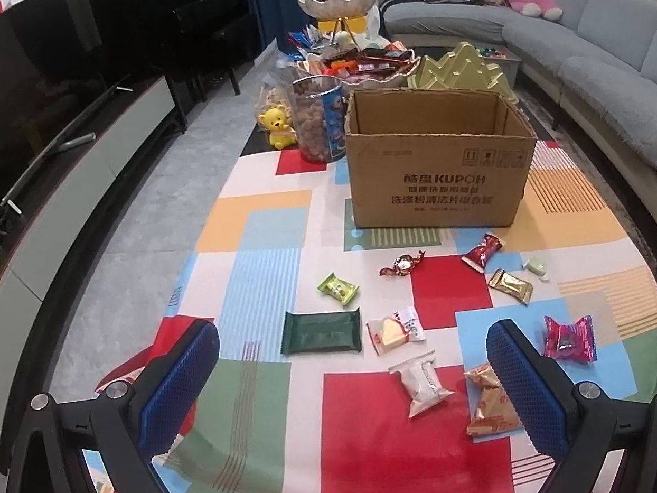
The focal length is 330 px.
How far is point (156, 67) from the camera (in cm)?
143.9
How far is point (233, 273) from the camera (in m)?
0.43
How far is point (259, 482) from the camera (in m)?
0.24
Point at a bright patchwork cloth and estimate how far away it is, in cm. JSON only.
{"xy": [383, 467], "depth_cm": 25.0}
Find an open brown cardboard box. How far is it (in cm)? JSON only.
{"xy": [439, 166], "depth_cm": 37.4}
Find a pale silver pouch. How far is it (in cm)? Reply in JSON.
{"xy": [421, 384], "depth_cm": 28.1}
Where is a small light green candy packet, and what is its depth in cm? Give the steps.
Location: (338, 289)
Edges: (322, 280), (353, 297)
Size in the image = sqrt((353 - 322)^2 + (297 - 280)^2) = 35 px
Real size ≈ 4.4 cm
Depth = focal length * real size / size in the image = 330 * 4.4 / 35 = 41.5 cm
